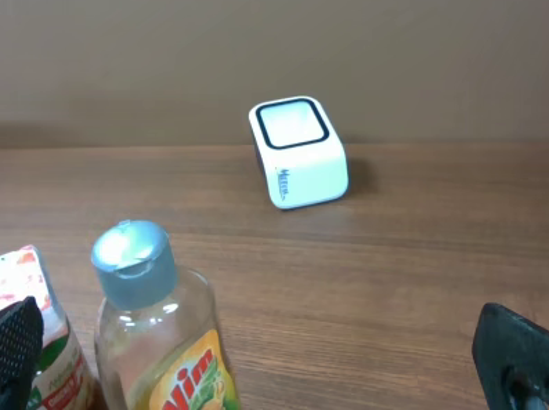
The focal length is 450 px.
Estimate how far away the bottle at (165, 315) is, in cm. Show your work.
Actual size ~ 5.0 cm
Edges: (98, 319), (214, 313)
Apparent size = sqrt((214 - 98)**2 + (319 - 313)**2) = 116 px
Distance = focal length * actual size / apparent size = 450 * 5.0 / 116 = 19.4 cm
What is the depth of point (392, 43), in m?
0.559
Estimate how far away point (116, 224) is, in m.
0.523
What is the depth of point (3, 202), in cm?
61.6
